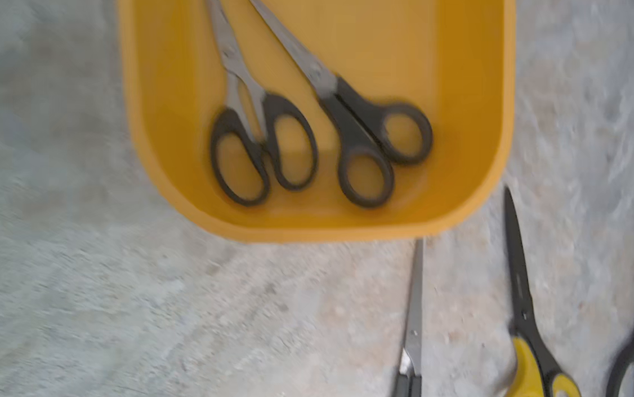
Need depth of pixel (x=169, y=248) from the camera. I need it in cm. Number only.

22.2

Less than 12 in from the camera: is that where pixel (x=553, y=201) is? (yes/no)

Yes

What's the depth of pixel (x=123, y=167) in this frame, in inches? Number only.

8.8

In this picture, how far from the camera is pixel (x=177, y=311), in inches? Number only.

8.6

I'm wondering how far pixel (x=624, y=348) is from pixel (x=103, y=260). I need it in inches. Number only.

13.1

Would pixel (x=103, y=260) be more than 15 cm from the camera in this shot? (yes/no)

Yes

